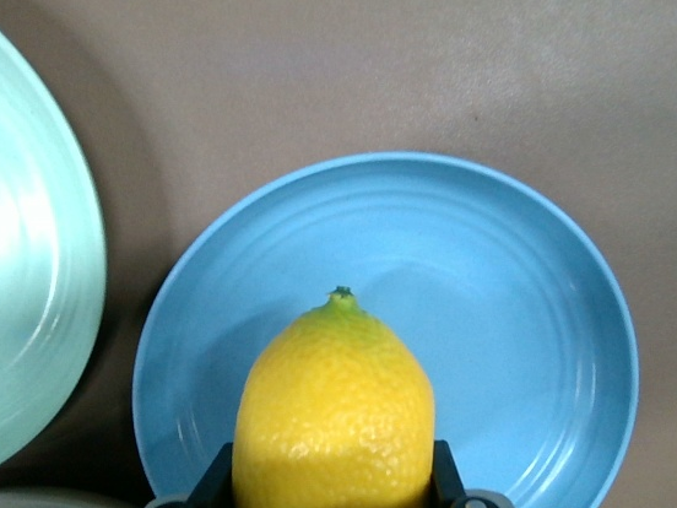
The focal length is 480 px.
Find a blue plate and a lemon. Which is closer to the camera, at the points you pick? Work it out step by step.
Blue plate: pixel (493, 287), depth ≈ 19.5 cm
Lemon: pixel (335, 422), depth ≈ 11.7 cm
Comparison: 11.7 < 19.5
Closer to the camera: lemon
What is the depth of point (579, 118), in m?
0.19
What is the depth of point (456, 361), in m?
0.20
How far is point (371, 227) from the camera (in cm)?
18.8
